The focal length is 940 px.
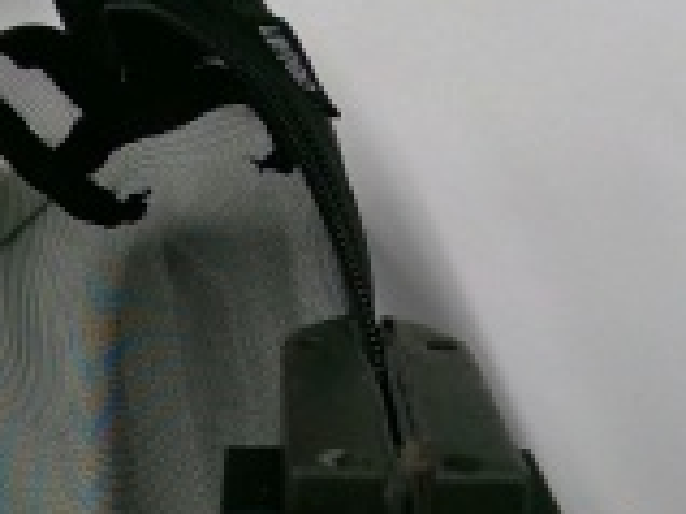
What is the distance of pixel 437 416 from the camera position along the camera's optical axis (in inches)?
3.45

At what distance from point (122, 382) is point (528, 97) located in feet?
0.42

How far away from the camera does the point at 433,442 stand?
3.25 inches

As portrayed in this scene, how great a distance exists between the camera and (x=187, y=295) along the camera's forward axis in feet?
0.71

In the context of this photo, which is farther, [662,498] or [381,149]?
[381,149]

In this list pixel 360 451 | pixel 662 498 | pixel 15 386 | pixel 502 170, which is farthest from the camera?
pixel 502 170

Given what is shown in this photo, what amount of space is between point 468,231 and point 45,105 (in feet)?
0.34

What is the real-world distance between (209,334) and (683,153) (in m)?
0.12

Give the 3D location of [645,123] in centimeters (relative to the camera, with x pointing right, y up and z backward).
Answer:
(7.4, 3.3, -24.1)

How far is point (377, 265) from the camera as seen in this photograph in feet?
0.74

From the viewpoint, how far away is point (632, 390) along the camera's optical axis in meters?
0.20

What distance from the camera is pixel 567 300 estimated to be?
21.5cm

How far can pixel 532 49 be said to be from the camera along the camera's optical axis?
0.26m

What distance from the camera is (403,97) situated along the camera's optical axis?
25.6cm

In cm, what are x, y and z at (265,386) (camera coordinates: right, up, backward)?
(-1.7, -2.8, -19.7)

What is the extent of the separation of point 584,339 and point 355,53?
0.352ft

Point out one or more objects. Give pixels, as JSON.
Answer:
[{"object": "zipper band", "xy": [355, 265]}]

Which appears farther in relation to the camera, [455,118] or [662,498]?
[455,118]
